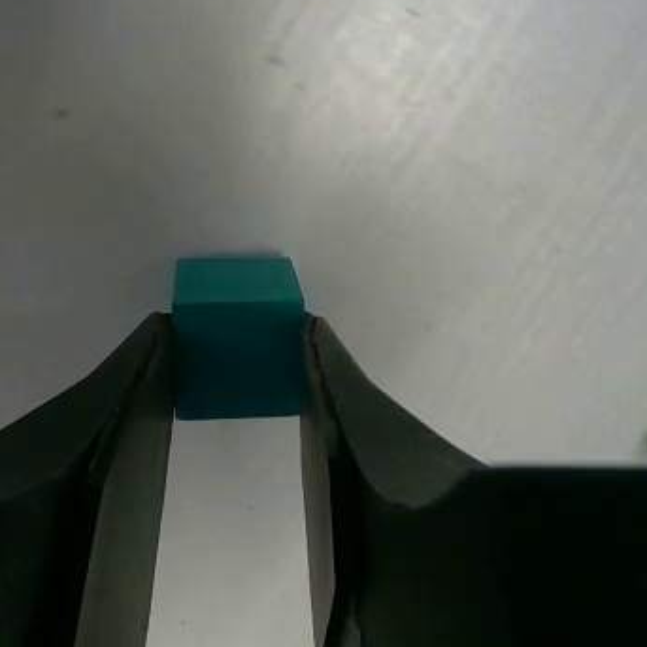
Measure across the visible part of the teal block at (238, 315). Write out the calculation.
Physical span: about 3.4 cm
Edges: (236, 257), (242, 417)
Span in the image = sqrt((242 - 236)^2 + (417 - 257)^2) = 160 px
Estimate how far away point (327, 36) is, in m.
0.150
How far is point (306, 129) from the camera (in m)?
0.156
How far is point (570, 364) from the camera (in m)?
0.182
